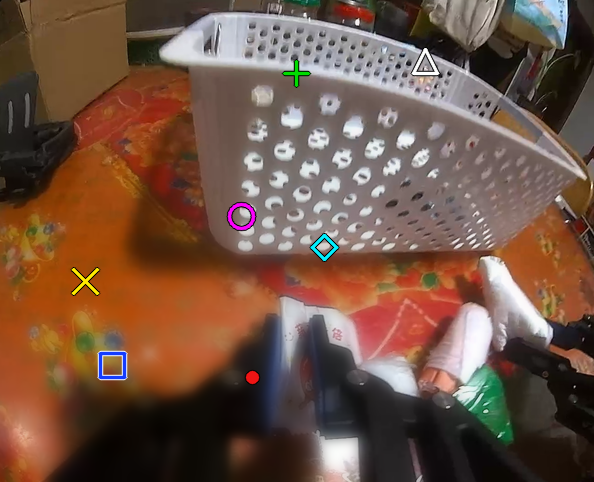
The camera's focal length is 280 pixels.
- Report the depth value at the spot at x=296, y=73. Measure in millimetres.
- 77 mm.
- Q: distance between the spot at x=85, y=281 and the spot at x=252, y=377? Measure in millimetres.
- 138 mm.
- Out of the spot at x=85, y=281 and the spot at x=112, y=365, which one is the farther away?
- The spot at x=85, y=281.
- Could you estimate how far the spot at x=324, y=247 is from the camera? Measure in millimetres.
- 171 mm.
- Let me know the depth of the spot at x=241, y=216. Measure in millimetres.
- 137 mm.
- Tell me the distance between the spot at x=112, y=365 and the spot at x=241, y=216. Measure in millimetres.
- 109 mm.
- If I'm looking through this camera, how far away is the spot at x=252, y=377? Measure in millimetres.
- 80 mm.
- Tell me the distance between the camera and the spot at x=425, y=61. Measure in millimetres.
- 250 mm.
